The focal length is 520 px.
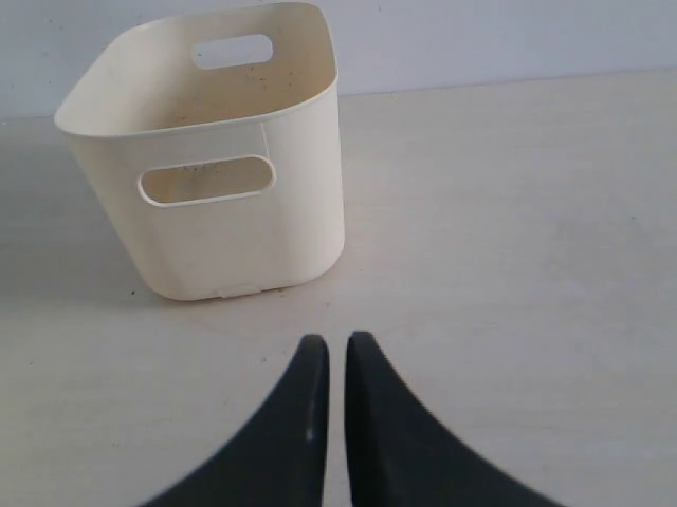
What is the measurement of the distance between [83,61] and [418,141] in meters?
0.426

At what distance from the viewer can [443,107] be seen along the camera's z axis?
0.594 meters

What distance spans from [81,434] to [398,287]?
0.214 m

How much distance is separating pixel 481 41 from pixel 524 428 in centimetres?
46.3

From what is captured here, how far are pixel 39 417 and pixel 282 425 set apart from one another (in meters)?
0.296

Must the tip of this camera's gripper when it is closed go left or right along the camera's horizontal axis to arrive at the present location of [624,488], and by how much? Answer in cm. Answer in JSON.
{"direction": "right", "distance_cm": 13.5}

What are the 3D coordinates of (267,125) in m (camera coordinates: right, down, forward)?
(-0.039, -0.059, 0.289)

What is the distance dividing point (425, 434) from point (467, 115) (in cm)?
53.4

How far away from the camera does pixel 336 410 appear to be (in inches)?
11.96

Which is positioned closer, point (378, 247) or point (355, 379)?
point (355, 379)

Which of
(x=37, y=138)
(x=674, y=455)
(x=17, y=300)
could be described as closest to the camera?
(x=674, y=455)

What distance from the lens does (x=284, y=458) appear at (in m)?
0.069

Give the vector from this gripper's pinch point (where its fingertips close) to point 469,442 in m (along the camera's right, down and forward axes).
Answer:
(0.069, 0.077, 0.152)

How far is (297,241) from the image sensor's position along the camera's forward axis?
0.350m

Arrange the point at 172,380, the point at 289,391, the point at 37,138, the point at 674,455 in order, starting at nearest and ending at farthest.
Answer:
1. the point at 289,391
2. the point at 674,455
3. the point at 172,380
4. the point at 37,138

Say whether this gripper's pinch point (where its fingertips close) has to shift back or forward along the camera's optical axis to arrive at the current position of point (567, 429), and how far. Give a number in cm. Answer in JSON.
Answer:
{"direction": "forward", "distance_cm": 15.1}

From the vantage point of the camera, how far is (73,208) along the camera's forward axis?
19.34 inches

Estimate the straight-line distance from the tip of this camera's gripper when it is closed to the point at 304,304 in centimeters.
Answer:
24.5

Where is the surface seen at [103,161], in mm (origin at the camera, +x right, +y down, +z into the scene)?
(-133, -41, 299)

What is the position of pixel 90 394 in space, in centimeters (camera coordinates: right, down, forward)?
(-15.0, 9.9, 32.0)

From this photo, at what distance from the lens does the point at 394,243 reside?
407 millimetres

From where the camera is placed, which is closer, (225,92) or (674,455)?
(674,455)

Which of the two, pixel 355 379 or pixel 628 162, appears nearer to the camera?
pixel 355 379

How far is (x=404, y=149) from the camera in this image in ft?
1.720

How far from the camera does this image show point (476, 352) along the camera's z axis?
0.316 metres

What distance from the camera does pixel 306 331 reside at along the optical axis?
34.4 centimetres

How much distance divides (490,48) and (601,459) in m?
0.478
